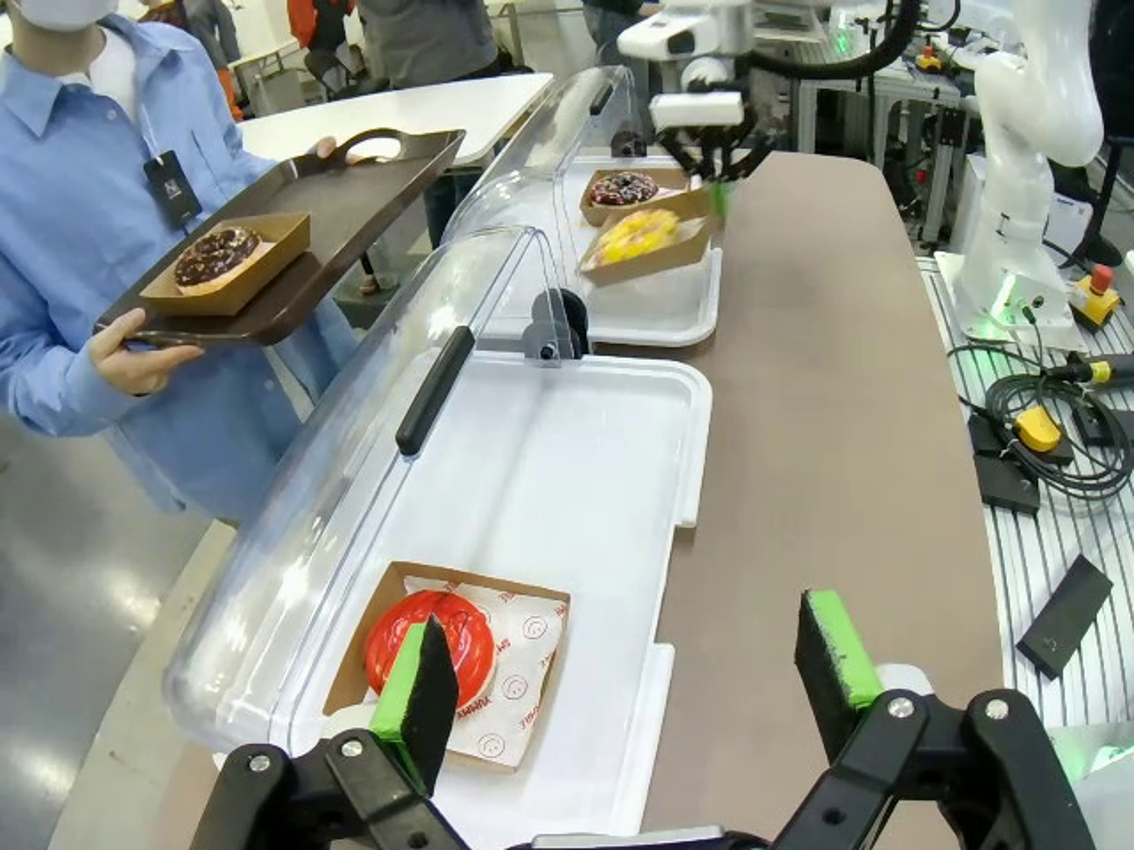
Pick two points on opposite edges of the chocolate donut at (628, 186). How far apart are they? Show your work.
Actual size ≈ 8.9 cm
Edges: (592, 188), (658, 188)
Size in pixels = 658 − 592 = 66 px
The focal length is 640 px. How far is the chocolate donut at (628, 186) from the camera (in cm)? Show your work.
Distance from the camera = focal length × actual size / size in pixels = 640 × 8.9 / 66 = 86.3 cm
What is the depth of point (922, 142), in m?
2.16
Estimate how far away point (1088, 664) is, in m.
0.47
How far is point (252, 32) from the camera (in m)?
4.21
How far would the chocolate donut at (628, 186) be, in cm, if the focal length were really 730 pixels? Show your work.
Distance from the camera = focal length × actual size / size in pixels = 730 × 8.9 / 66 = 98.4 cm
